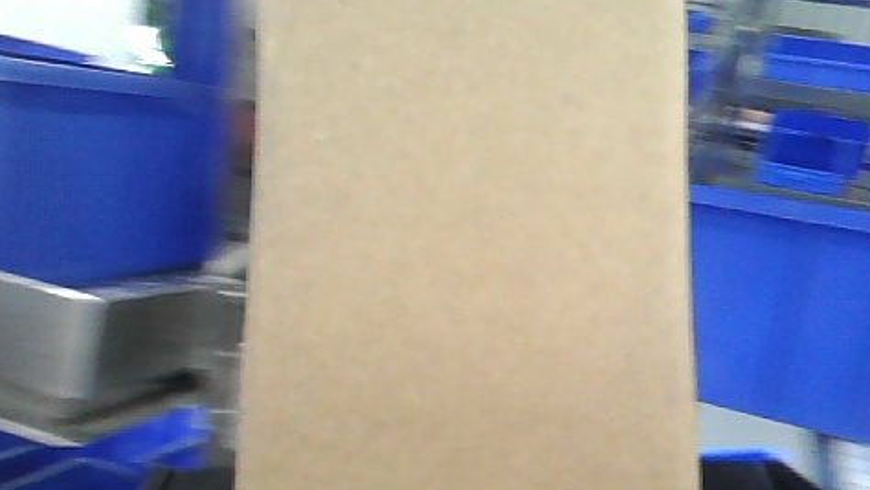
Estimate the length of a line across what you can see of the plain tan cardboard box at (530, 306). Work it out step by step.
Physical size ≈ 4.2 cm
Opposite edges: (248, 306), (689, 306)
Size in the image = 689 - 248 = 441 px
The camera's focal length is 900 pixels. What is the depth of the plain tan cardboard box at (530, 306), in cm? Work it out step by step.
Depth = focal length · physical size / size in the image = 900 · 4.2 / 441 = 8.6 cm
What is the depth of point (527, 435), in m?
0.09
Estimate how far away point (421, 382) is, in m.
0.09
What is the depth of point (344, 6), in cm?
8.9
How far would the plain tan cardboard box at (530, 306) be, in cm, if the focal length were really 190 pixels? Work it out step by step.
Depth = focal length · physical size / size in the image = 190 · 4.2 / 441 = 1.8 cm
